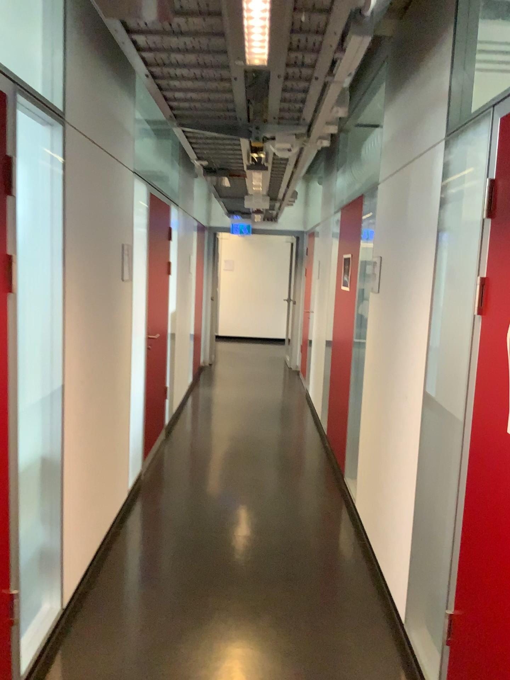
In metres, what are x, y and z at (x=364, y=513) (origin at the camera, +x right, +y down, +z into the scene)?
(0.62, 1.01, 3.18)

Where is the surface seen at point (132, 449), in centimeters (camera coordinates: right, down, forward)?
(-86, 82, 400)

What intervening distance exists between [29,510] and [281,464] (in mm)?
2706

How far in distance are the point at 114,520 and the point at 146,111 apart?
250 centimetres

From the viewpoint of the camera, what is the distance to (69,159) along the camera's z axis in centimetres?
237

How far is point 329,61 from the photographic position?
74.3 inches

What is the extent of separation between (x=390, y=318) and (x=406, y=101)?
1130 mm

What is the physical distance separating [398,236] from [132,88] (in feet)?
5.51

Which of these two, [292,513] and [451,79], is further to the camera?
[292,513]

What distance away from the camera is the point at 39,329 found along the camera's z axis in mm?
2164

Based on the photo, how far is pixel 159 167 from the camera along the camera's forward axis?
3855mm

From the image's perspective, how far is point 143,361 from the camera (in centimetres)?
411

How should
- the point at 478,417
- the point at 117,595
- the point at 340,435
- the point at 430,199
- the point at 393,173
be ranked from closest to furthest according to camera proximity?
the point at 478,417 < the point at 430,199 < the point at 117,595 < the point at 393,173 < the point at 340,435

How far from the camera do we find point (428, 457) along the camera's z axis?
237cm

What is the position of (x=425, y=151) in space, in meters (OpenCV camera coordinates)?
(0.74, -0.79, 2.45)

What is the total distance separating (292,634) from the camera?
2475 millimetres

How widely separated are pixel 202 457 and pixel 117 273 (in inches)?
82.1

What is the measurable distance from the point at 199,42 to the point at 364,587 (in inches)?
102

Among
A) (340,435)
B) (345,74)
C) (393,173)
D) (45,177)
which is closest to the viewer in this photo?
(345,74)

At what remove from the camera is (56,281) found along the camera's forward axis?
90.1 inches

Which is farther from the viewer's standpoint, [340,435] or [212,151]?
[340,435]

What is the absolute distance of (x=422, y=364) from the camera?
2379 mm

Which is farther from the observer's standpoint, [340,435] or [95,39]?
[340,435]
